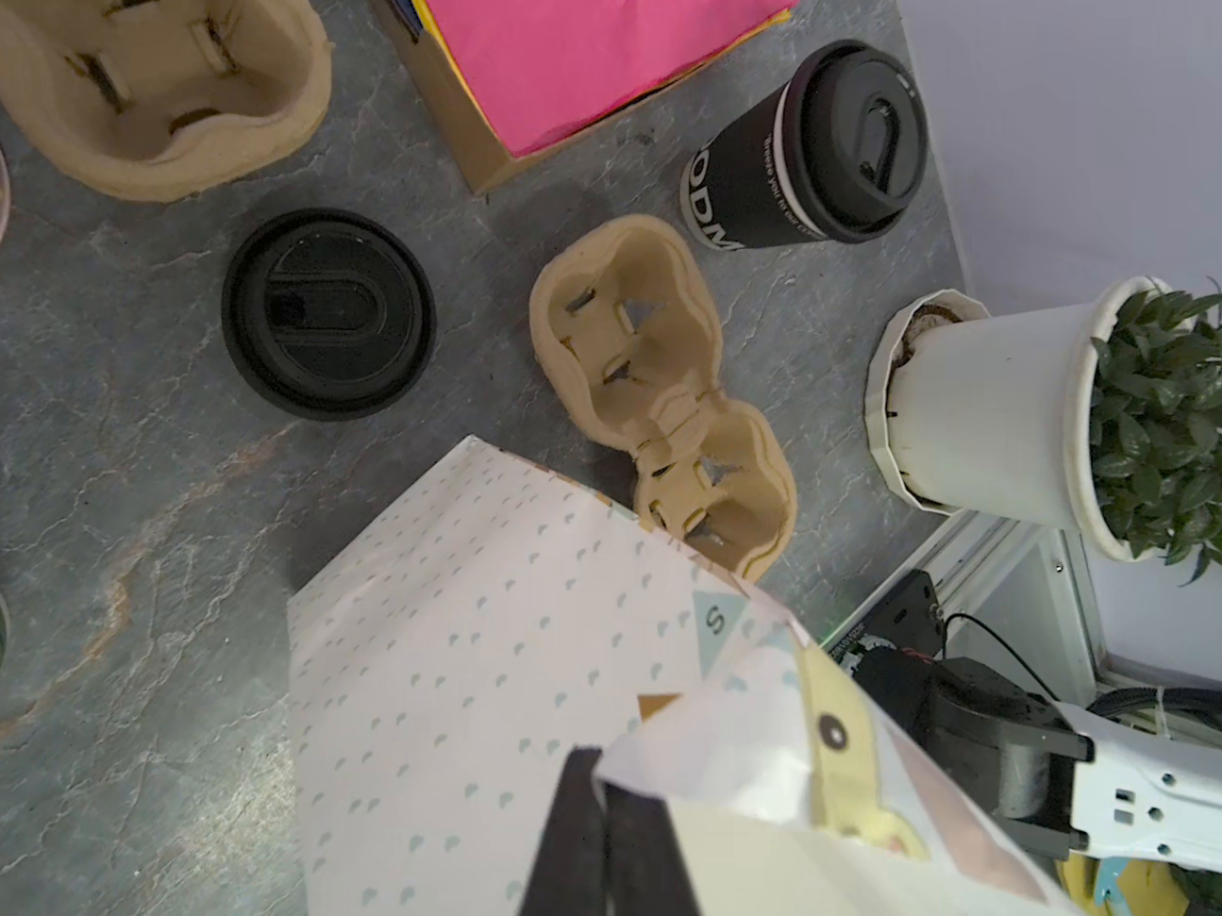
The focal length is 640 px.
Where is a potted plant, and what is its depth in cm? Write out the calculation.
Pixel: (1108, 418)
Edges: (1083, 533), (1152, 279)
Apparent span = √((1152 − 1083)² + (533 − 279)²) = 263 px
Actual span ≈ 14.7 cm
Distance from the camera = focal length × actual span / apparent span = 640 × 14.7 / 263 = 35.8 cm
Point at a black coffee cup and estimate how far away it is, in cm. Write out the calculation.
Pixel: (812, 166)
Edges: (757, 103), (872, 238)
Apparent span = √((872 − 757)² + (238 − 103)²) = 177 px
Actual span ≈ 8.6 cm
Distance from the camera = focal length × actual span / apparent span = 640 × 8.6 / 177 = 31.1 cm
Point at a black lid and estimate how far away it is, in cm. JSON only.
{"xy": [328, 296], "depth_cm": 27.6}
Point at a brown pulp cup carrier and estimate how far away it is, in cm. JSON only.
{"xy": [159, 72], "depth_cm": 25.2}
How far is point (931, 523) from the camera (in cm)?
52.0
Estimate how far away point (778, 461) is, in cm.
33.9
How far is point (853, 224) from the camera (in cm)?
31.2
